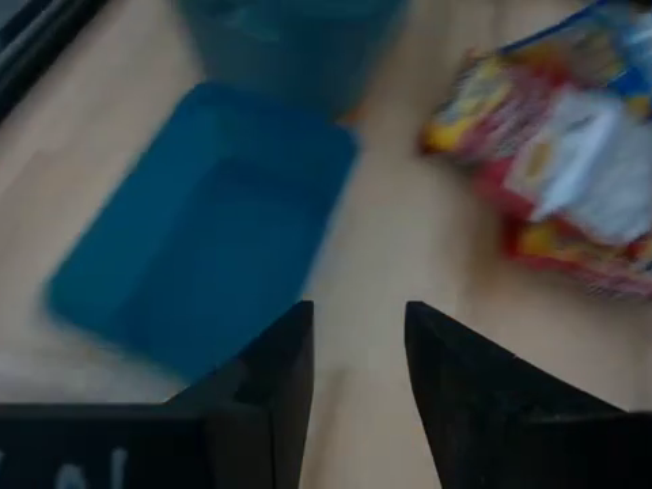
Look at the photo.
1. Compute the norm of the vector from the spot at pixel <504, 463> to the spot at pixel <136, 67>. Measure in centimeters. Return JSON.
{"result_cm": 42.8}
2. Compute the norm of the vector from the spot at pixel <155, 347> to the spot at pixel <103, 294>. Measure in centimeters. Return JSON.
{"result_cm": 4.6}
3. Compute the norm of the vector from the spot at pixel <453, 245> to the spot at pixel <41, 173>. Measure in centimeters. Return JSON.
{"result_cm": 31.7}
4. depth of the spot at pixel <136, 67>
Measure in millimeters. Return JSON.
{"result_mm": 392}
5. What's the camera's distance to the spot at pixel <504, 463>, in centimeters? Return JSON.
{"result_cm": 6.1}
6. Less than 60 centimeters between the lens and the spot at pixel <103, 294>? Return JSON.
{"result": true}
